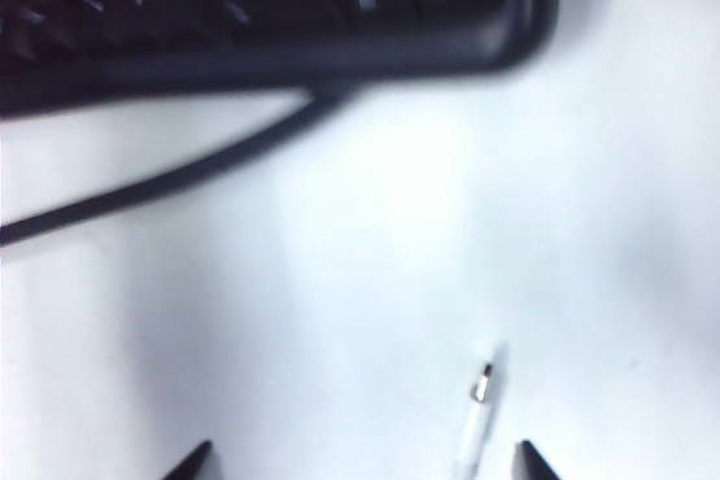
To point the jaws dead-on at the black keyboard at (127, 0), how much should they move horizontally and vertically in the end effector's frame? I need it in mm. A rough figure will do. -> left 78, up 46
How far into the scene is the black keyboard, counting from the camera? I need it in mm. A rough figure will do. Just the number. -> 170
